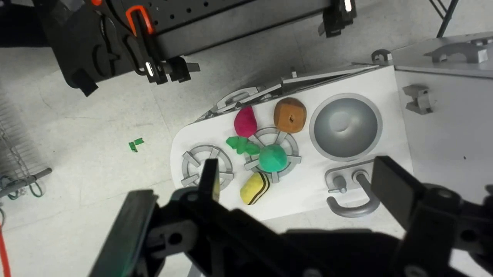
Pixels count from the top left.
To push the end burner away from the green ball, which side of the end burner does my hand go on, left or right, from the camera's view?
right

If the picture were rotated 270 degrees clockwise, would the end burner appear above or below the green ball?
below

